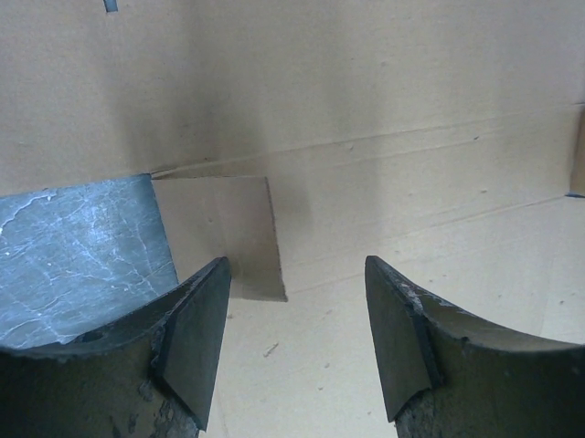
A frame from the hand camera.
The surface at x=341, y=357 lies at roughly 218 millimeters from the camera.
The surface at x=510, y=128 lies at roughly 205 millimeters from the camera.
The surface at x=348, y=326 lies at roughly 212 millimeters from the camera.
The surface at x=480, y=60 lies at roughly 185 millimeters from the camera.
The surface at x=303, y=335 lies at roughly 203 millimeters from the camera.
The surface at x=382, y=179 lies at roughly 188 millimeters from the camera.
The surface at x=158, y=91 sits 142 millimeters from the camera.
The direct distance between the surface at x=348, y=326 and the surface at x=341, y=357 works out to 22 millimeters.
